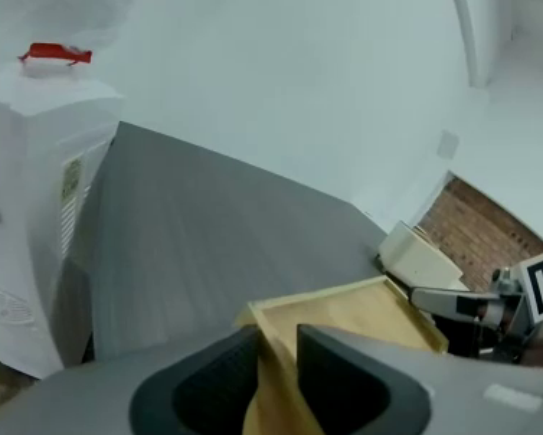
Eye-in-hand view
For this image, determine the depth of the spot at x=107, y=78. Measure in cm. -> 38.5 cm
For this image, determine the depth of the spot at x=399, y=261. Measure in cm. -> 49.0 cm
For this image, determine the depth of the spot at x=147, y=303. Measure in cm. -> 16.2 cm
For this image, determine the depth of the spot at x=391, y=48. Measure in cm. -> 68.4 cm
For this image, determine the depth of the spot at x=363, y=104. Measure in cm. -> 80.8 cm
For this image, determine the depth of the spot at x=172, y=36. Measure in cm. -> 40.0 cm
